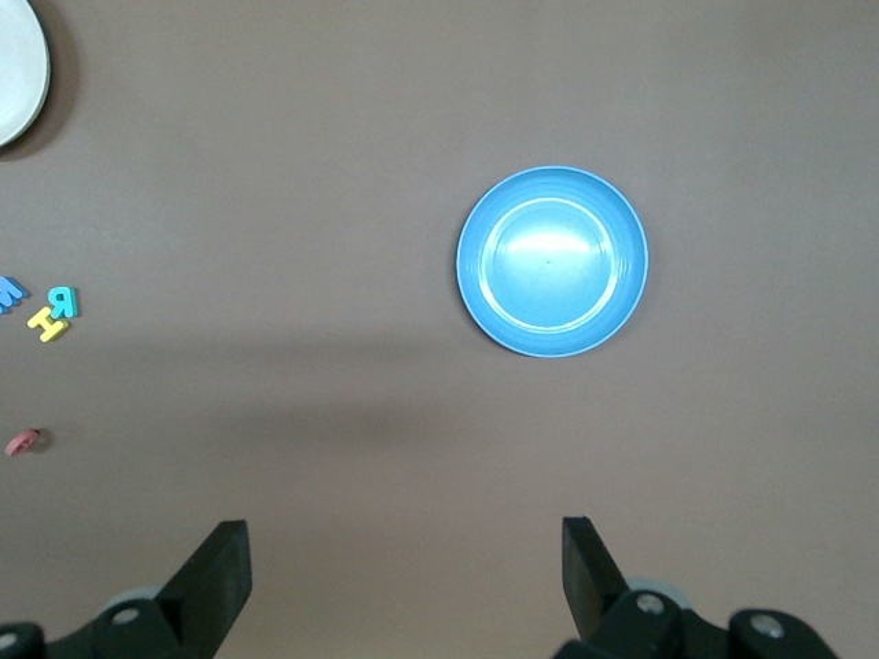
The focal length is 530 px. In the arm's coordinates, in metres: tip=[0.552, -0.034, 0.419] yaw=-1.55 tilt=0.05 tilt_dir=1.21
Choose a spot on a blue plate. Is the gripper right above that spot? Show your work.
Blue plate: at (554, 243)
Spot straight below the gripper: (446, 348)
Error right in the picture ≈ 0.116 m
Error up in the picture ≈ 0.112 m
Picture right, in the arm's axes = (cos(yaw), sin(yaw)) = (cos(-1.55), sin(-1.55)) = (0.021, -1.000)
Picture up, in the arm's axes = (-sin(yaw), cos(yaw)) = (1.000, 0.021)
Move = error right × picture right + error up × picture up = 0.116 × (0.021, -1.000) + 0.112 × (1.000, 0.021) = (0.114, -0.114) m
Goal = tip + move = (0.552, -0.034) + (0.114, -0.114) = (0.666, -0.148) m
Distance to move = √(0.114² + (-0.114)²) = 0.161 m
Lined up (within 0.02 m)? 0.161 ≥ 0.02, so no
